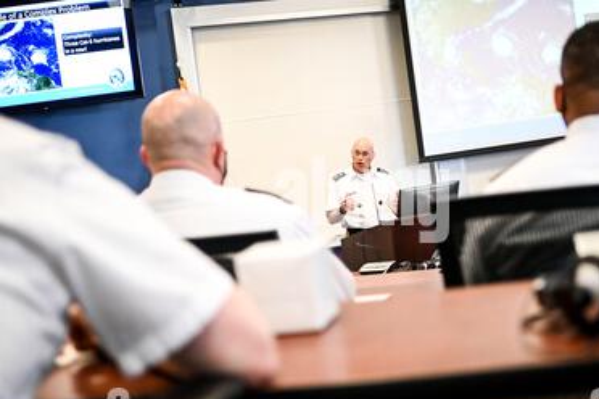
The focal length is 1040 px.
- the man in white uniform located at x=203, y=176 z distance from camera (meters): 2.37
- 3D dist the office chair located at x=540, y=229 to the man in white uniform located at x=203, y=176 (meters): 0.93
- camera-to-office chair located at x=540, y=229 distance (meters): 1.72
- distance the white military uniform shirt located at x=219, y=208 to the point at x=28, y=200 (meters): 0.94
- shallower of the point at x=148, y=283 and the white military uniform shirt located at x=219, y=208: point at x=148, y=283
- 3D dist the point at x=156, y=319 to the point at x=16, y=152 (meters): 0.29
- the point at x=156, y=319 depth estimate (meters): 1.35
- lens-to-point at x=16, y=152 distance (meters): 1.37
